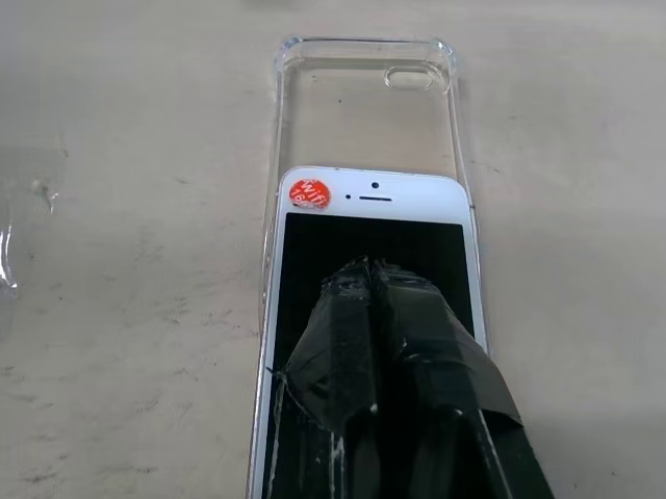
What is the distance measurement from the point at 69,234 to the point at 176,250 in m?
0.03

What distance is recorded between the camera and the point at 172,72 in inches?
4.97

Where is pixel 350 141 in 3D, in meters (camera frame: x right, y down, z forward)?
(0.007, -0.033, 0.125)

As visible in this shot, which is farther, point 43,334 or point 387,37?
point 387,37

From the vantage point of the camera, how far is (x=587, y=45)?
13.7cm

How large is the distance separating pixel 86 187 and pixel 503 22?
143 millimetres

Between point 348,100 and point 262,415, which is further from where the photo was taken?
point 348,100

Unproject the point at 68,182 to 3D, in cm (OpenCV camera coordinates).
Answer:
(-7.3, -1.9, 11.4)

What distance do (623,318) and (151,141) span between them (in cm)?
14.2

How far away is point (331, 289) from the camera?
0.09 m

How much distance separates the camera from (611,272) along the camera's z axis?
0.12 m

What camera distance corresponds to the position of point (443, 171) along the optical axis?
0.407ft

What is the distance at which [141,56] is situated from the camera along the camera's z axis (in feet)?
0.42

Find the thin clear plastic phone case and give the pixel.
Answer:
(366, 98)

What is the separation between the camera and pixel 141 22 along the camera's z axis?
13.0cm

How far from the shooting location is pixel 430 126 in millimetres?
128

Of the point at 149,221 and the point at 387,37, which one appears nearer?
the point at 149,221

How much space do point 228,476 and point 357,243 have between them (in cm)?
6.5
